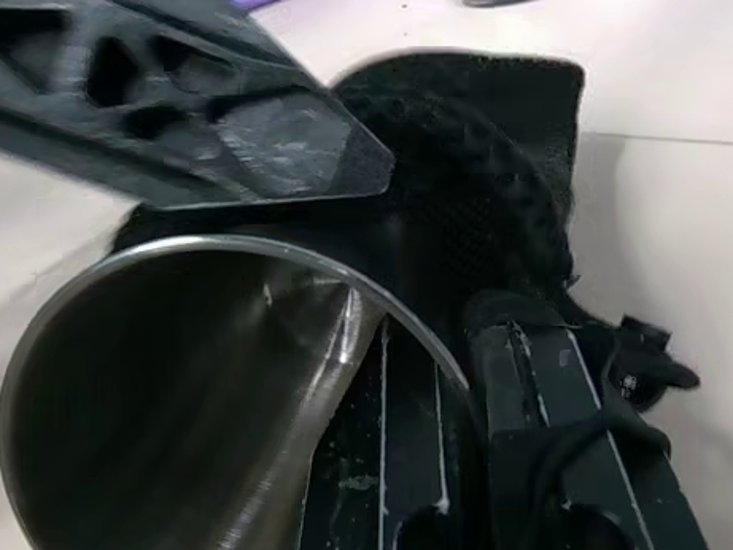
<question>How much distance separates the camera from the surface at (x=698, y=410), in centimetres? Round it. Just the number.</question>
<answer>12</answer>
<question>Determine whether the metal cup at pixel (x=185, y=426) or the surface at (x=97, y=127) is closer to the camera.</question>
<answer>surface at (x=97, y=127)</answer>
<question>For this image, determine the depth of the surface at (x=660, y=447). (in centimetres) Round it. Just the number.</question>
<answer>6</answer>
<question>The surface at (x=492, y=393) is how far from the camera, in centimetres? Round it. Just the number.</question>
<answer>7</answer>
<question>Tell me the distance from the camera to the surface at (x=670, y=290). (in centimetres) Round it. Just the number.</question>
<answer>15</answer>
